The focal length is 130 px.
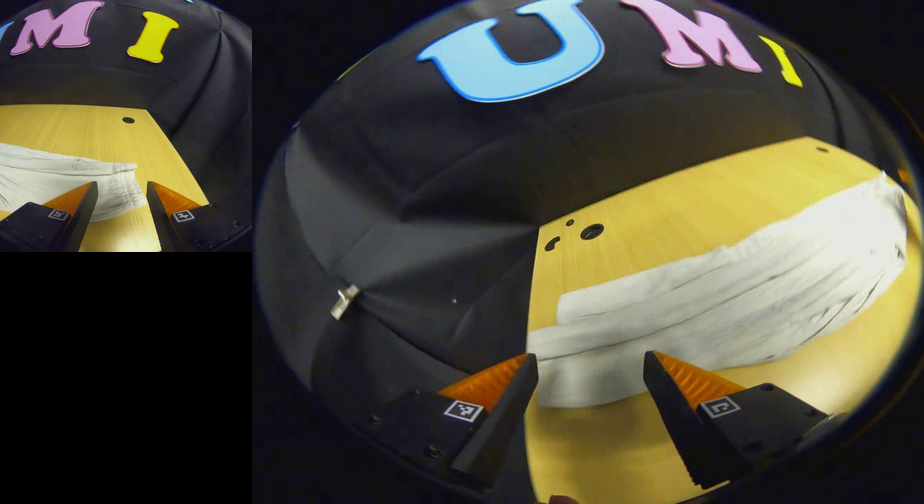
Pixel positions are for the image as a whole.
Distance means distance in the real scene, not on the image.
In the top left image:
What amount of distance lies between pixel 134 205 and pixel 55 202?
202mm

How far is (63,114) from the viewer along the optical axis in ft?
1.70

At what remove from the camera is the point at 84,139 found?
0.41 meters

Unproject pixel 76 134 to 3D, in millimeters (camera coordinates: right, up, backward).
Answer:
(-183, -34, -421)

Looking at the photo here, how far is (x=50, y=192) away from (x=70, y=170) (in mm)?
87

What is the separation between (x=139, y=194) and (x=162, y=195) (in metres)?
0.18

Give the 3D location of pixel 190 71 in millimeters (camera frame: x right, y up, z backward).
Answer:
(327, 315, -503)

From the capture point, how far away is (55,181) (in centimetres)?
22.5

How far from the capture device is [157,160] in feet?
1.25

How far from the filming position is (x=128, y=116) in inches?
24.59

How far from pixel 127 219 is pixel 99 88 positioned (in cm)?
56.9

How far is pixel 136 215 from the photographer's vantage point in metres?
0.19

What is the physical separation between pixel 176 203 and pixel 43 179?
28.7cm

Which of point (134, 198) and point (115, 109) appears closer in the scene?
point (134, 198)

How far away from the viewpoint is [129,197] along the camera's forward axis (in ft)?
0.76

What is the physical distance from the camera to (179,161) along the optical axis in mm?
395

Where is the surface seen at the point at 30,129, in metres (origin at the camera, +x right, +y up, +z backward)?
(-0.374, -0.008, -0.377)

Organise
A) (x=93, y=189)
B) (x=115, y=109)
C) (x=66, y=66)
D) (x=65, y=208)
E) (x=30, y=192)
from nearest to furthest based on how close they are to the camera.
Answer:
(x=65, y=208), (x=93, y=189), (x=30, y=192), (x=66, y=66), (x=115, y=109)

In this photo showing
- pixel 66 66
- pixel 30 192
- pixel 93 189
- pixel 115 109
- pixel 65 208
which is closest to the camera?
pixel 65 208

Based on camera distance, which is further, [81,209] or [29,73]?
[29,73]

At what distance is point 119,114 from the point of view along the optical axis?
618 mm

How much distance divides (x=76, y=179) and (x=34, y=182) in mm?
112
